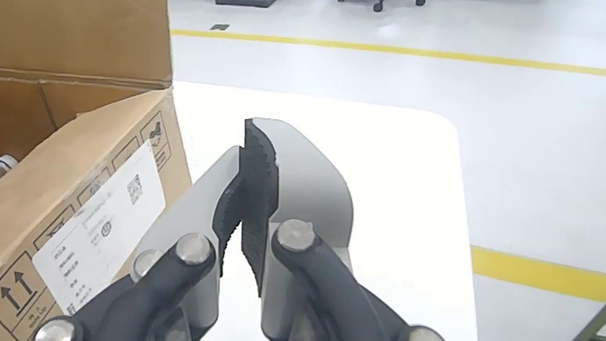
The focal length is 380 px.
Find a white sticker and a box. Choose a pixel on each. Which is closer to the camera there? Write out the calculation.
White sticker: pixel (85, 254), depth ≈ 26.1 cm
Box: pixel (46, 31), depth ≈ 34.2 cm
Compare the depths: 26.1 < 34.2
Closer: white sticker
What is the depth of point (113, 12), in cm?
31.6
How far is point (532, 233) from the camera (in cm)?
111.9
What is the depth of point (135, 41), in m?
0.32
